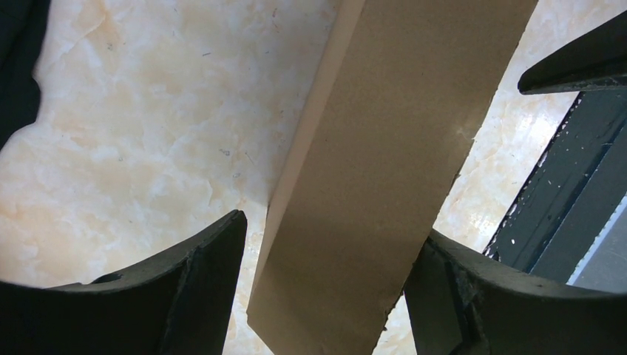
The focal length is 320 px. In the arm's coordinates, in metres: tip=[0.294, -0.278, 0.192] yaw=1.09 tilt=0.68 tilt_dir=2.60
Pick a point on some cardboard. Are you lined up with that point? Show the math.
Cardboard: at (416, 57)
Going straight down, the gripper lands at: (318, 219)
Error right in the picture ~ 0.031 m
Error up in the picture ~ 0.067 m
Picture right, in the arm's axes = (cos(yaw), sin(yaw)) = (cos(1.09), sin(1.09)) = (0.462, 0.887)
Picture up, in the arm's axes = (-sin(yaw), cos(yaw)) = (-0.887, 0.462)
Move = error right * picture right + error up * picture up = 0.031 * (0.462, 0.887) + 0.067 * (-0.887, 0.462) = (-0.045, 0.058) m
Goal = tip + move = (0.294, -0.278) + (-0.045, 0.058) = (0.249, -0.220) m
Length of the move = sqrt((-0.045)**2 + 0.058**2) = 0.073 m
Lined up (within 0.02 m)? 0.073 >= 0.02, so no
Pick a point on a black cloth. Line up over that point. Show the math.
Black cloth: at (26, 29)
Going straight down, the gripper lands at: (318, 219)
Error right in the picture ~ -0.236 m
Error up in the picture ~ 0.119 m
Picture right, in the arm's axes = (cos(yaw), sin(yaw)) = (cos(1.09), sin(1.09)) = (0.462, 0.887)
Picture up, in the arm's axes = (-sin(yaw), cos(yaw)) = (-0.887, 0.462)
Move = error right * picture right + error up * picture up = -0.236 * (0.462, 0.887) + 0.119 * (-0.887, 0.462) = (-0.215, -0.154) m
Goal = tip + move = (0.294, -0.278) + (-0.215, -0.154) = (0.079, -0.432) m
Length of the move = sqrt((-0.215)**2 + (-0.154)**2) = 0.264 m
Already lined up (within 0.02 m)? 0.264 >= 0.02, so no
